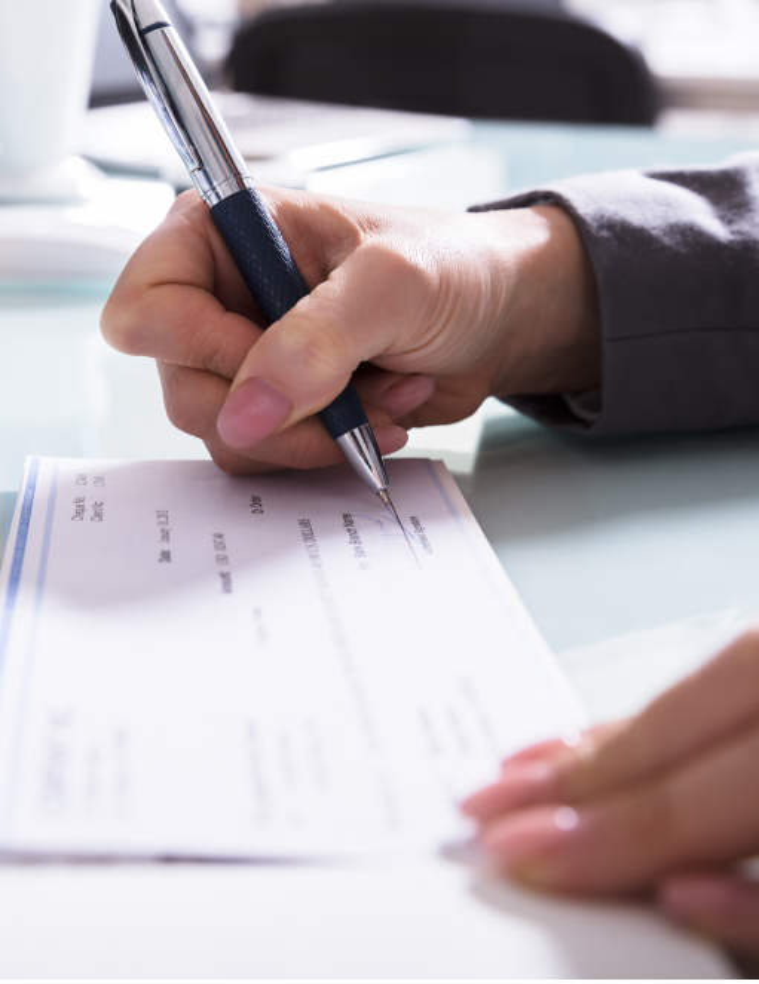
[request] What does the black pen grip measure lengthwise (meters)?
[reply] 0.047 m
[request] Could you tell me the width of the black pen grip (meters)?
[reply] 0.009 m
[request] What distance separates the black pen grip from the camera (meters)?
[reply] 0.279 m
